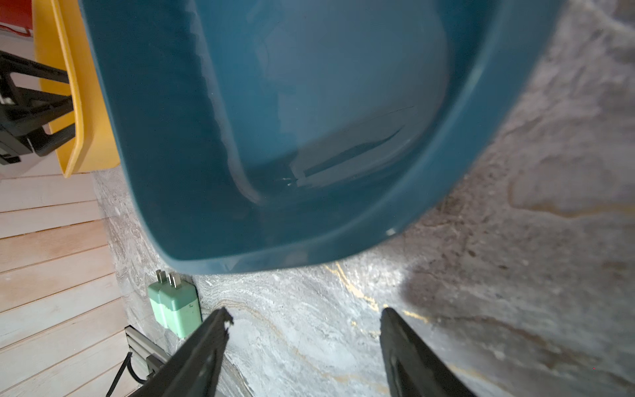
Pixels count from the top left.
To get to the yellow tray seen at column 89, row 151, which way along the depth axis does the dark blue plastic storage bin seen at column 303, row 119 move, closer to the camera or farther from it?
farther

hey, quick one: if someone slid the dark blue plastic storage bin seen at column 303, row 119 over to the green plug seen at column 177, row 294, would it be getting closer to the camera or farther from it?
farther

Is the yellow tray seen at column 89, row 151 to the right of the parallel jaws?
no

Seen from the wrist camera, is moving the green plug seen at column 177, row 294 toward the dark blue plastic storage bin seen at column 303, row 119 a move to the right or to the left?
right

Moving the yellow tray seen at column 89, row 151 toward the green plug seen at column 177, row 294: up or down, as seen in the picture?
down

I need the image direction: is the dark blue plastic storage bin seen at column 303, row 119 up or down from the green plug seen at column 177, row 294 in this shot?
up

